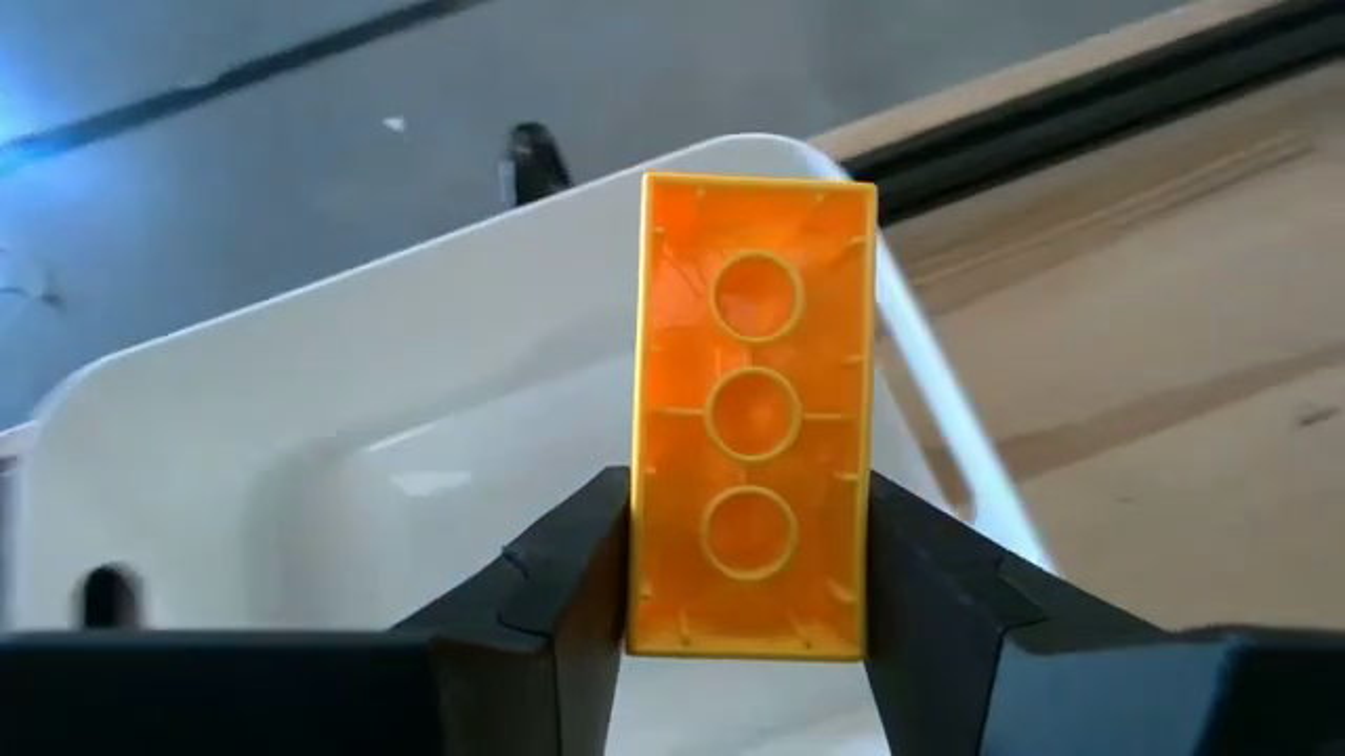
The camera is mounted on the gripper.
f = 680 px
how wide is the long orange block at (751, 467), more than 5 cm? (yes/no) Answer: No
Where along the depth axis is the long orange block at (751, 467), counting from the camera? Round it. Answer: ~9 cm
